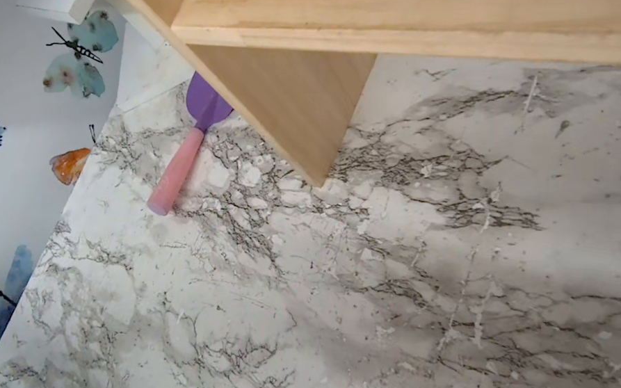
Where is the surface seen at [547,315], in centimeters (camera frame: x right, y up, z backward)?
(15.0, -7.4, -33.0)

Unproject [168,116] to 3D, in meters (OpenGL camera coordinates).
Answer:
(-0.181, 0.091, -0.573)

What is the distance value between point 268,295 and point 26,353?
34.5cm

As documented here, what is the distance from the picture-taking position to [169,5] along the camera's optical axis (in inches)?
10.22

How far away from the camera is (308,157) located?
0.413 metres

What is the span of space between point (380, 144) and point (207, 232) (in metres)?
0.190

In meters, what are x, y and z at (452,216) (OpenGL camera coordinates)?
(0.105, -0.017, -0.381)

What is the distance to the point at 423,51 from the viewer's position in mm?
197

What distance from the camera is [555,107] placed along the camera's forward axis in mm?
384

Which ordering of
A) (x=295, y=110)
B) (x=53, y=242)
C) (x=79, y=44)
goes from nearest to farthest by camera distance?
(x=295, y=110)
(x=53, y=242)
(x=79, y=44)

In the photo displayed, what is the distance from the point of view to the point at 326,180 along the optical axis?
17.37 inches

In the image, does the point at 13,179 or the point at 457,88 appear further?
the point at 13,179

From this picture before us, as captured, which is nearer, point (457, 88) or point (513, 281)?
point (513, 281)

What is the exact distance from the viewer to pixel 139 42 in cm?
63.7

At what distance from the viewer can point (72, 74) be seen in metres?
0.651

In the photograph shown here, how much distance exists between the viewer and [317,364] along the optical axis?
14.80 inches

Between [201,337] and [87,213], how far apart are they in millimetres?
258

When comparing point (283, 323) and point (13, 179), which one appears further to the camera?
point (13, 179)

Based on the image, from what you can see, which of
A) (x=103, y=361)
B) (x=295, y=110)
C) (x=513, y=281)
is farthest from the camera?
(x=103, y=361)

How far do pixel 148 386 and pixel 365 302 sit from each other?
22.9 cm

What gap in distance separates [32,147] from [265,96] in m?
0.456

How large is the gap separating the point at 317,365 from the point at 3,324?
20.69 inches

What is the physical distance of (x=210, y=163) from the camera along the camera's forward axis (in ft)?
1.676
